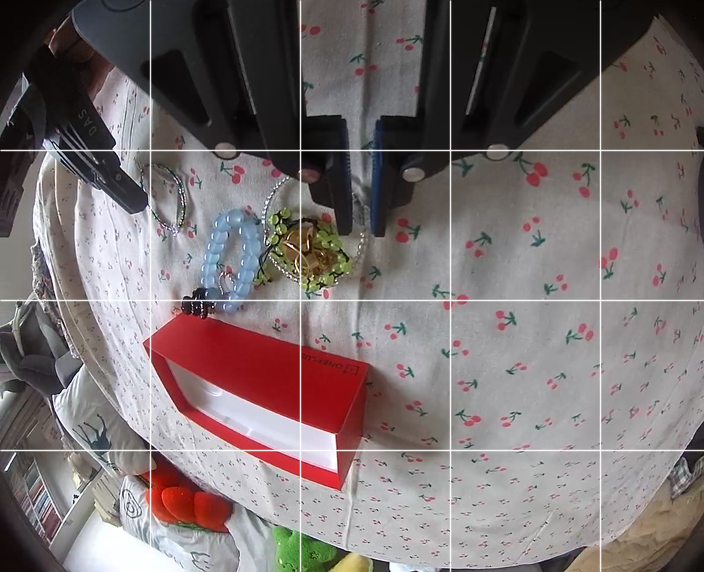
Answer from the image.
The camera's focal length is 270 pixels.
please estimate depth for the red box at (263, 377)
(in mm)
153 millimeters.

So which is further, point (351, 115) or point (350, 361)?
Point (350, 361).

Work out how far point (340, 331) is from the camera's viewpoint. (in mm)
163 millimeters.

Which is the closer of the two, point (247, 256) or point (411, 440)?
Point (247, 256).

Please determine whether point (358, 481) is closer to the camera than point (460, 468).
No.

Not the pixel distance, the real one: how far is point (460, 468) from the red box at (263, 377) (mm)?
179 millimeters.

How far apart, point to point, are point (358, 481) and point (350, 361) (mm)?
171 millimeters.

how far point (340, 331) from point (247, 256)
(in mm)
76 millimeters.

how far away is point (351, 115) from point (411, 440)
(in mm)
215 millimeters.

